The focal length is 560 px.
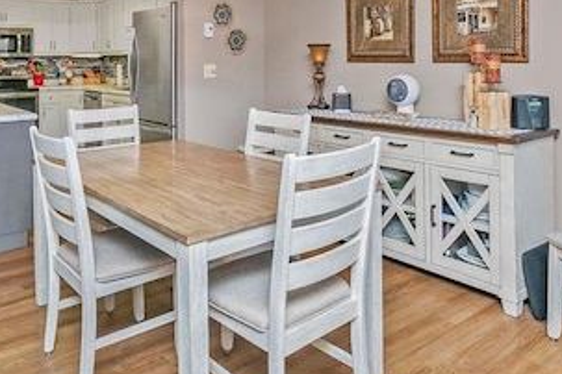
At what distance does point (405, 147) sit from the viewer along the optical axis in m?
3.16

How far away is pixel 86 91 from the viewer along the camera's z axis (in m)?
6.50

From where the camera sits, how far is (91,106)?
255 inches

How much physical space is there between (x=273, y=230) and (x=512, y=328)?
4.98ft

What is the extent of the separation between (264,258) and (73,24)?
5.63 metres

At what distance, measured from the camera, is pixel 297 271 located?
169cm

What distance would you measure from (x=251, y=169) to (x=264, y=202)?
0.55 metres

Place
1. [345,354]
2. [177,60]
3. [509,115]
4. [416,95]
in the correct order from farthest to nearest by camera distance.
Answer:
[177,60]
[416,95]
[509,115]
[345,354]

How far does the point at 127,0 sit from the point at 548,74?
165 inches

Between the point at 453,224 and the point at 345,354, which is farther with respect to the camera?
the point at 453,224

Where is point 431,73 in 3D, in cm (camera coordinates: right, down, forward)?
(93, -73, 351)

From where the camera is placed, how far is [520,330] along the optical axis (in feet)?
8.93

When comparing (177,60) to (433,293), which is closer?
(433,293)

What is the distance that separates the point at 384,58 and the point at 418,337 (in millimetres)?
1909

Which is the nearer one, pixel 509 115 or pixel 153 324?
pixel 153 324

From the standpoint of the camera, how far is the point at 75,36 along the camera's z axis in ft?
21.6

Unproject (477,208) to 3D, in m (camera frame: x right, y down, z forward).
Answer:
(0.97, 0.09, 2.91)

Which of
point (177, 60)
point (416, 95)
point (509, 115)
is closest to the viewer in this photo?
point (509, 115)

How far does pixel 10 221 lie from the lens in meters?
3.50

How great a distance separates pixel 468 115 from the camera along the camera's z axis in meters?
3.12

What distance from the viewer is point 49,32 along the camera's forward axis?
645cm

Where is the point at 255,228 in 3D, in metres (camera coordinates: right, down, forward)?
(-0.08, 0.12, 1.71)

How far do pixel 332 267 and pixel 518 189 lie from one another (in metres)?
1.41
